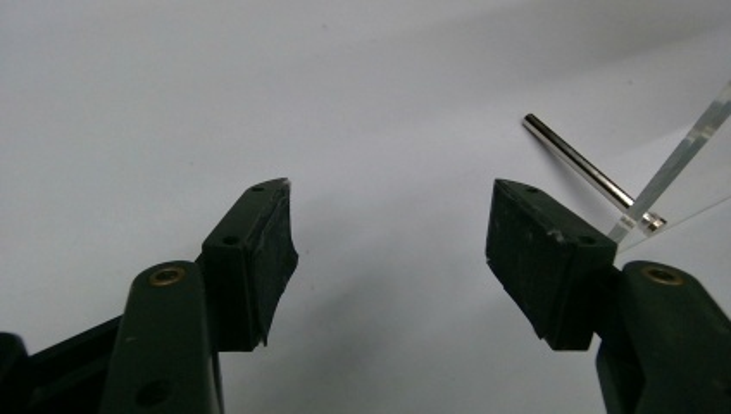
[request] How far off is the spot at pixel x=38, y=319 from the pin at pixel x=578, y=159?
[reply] approx. 207 millimetres
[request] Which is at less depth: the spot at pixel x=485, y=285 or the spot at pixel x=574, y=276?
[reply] the spot at pixel x=574, y=276
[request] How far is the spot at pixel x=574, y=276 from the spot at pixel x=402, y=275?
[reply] approx. 66 millimetres
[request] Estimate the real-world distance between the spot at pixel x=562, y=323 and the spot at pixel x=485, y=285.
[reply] approx. 56 millimetres
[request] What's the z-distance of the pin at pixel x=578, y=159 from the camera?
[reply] approx. 161 millimetres
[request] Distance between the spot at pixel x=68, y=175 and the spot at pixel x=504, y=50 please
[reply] approx. 212 millimetres
